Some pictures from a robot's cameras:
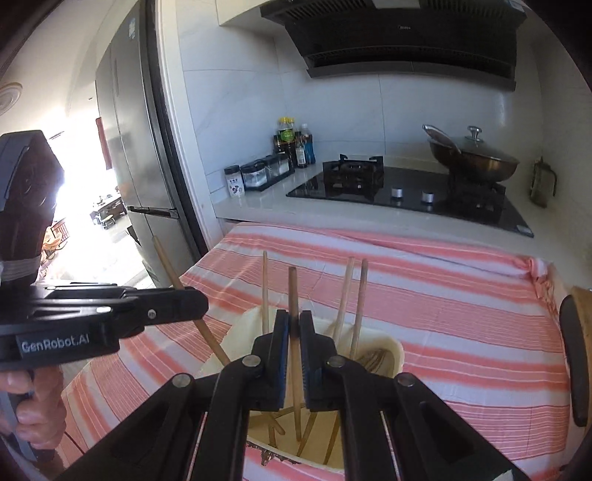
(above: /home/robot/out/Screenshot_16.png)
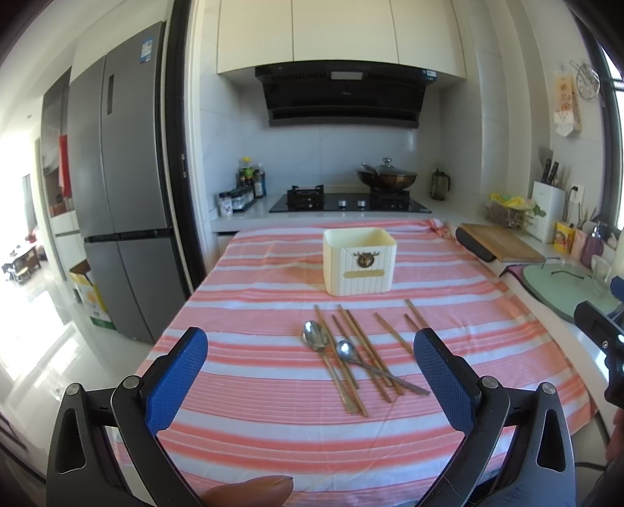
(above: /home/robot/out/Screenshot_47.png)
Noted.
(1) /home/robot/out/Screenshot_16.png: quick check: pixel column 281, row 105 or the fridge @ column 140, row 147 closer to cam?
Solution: fridge @ column 140, row 147
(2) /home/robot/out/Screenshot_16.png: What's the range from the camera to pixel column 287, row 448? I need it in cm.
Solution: 18.9
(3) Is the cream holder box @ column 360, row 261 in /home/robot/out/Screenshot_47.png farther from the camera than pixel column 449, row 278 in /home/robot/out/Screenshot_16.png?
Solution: Yes
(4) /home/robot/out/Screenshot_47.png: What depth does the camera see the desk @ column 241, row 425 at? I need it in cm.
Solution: 26.4
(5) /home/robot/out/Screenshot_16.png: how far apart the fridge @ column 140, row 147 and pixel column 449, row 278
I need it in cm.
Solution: 113.2
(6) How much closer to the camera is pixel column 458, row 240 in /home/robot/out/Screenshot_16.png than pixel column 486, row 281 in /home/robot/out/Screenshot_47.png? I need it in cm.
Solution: 17.0
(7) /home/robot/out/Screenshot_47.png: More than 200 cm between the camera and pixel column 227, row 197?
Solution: No
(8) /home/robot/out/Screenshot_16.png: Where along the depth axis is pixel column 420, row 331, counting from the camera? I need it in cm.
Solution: 29.4
